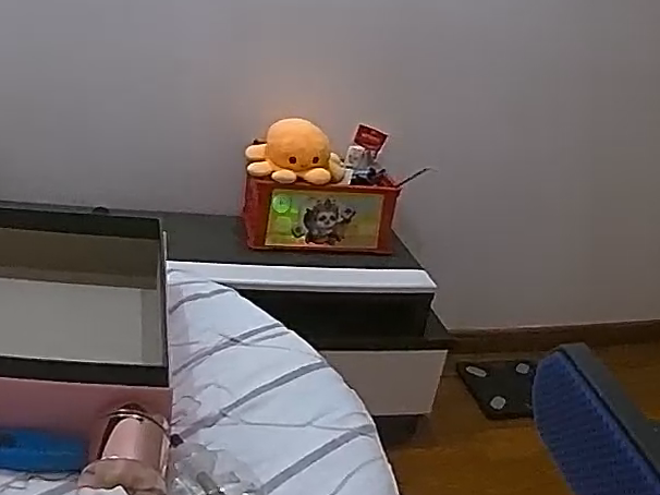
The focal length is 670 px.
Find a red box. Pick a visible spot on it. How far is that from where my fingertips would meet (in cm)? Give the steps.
Where the fingertips would meet: at (253, 344), depth ~ 12.9 cm
Red box: at (282, 217), depth ~ 143.9 cm
Ahead = object depth - fingertip depth = 143.9 - 12.9 = 131.0 cm
Right of the fingertips ~ 7.2 cm
Down from the fingertips ~ 8.9 cm
Total distance = sqrt(ahead**2 + right**2 + down**2) = sqrt(131.0**2 + 7.2**2 + 8.9**2) = 131.5 cm
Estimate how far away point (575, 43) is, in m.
1.65
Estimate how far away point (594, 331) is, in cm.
189.2
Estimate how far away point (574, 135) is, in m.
1.72
